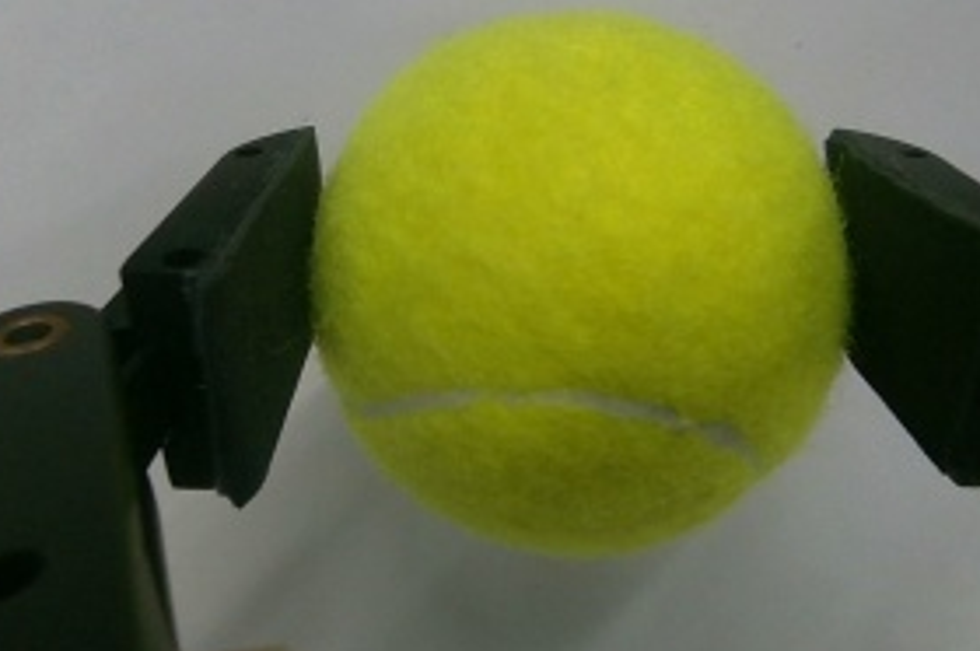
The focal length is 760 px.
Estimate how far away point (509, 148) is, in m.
0.073
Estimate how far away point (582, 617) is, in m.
0.138
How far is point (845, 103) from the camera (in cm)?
18.1
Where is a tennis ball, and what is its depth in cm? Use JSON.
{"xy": [579, 281], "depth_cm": 7.0}
